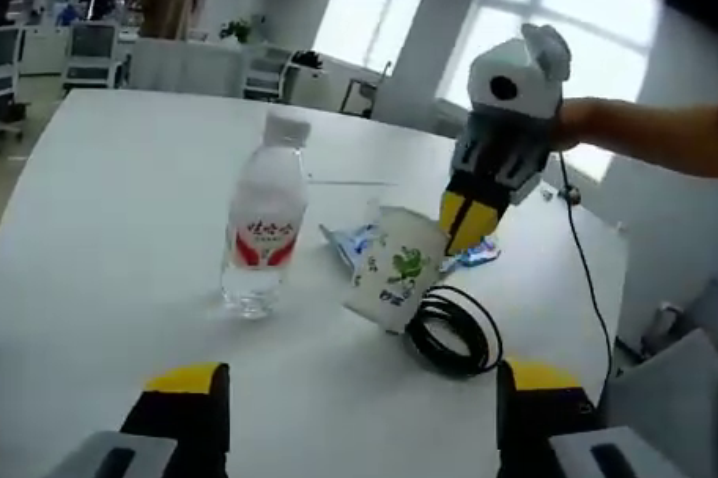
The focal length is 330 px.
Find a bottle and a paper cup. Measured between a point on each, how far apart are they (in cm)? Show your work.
Bottle: pixel (271, 191), depth ≈ 22.0 cm
Paper cup: pixel (405, 255), depth ≈ 23.6 cm
Difference across the image ≈ 10.3 cm
Depth difference = 23.6 - 22.0 = 1.6 cm
Straight-line distance = √(difference across the image² + depth difference²) = √(10.3² + 1.6²) = 10.4 cm
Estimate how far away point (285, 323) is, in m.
0.29
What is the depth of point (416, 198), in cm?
70.5
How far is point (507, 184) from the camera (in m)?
0.24
